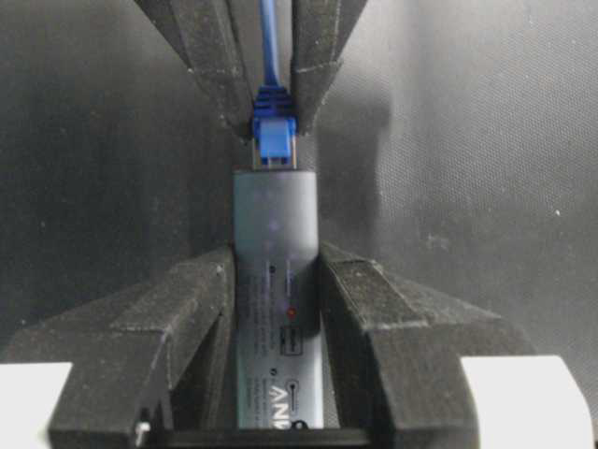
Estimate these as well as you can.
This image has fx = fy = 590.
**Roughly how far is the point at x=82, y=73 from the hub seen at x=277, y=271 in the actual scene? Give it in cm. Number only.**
7.1

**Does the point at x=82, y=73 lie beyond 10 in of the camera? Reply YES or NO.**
NO

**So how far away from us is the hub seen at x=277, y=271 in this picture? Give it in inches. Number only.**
5.4

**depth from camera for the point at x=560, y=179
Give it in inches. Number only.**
5.9

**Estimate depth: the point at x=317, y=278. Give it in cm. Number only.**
14.1

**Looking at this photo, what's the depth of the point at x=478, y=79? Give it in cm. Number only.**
15.1

